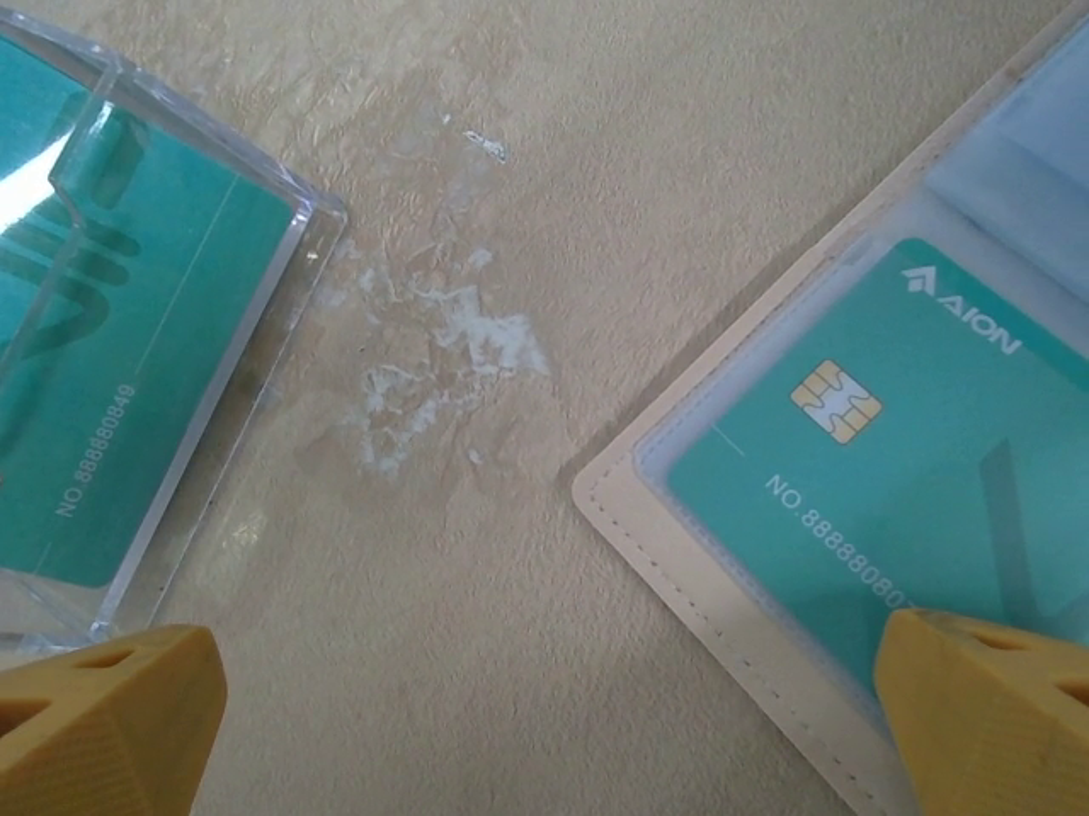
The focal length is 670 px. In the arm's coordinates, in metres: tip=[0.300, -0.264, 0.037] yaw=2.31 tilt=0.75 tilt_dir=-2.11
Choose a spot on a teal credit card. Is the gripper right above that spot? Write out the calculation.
Teal credit card: at (902, 466)
Going straight down, the gripper lands at: (574, 633)
Offset right in the image ≈ 0.052 m
Offset up in the image ≈ 0.026 m
Image right, in the arm's axes = (cos(yaw), sin(yaw)) = (cos(2.31), sin(2.31)) = (-0.674, 0.739)
Image up, in the arm's axes = (-sin(yaw), cos(yaw)) = (-0.739, -0.674)
Move = offset right * image right + offset up * image up = 0.052 * (-0.674, 0.739) + 0.026 * (-0.739, -0.674) = (-0.054, 0.021) m
Target = tip + move = (0.300, -0.264) + (-0.054, 0.021) = (0.246, -0.243) m
Length of the move = sqrt((-0.054)^2 + 0.021^2) = 0.058 m
Lined up (within 0.02 m)? 0.058 >= 0.02, so no
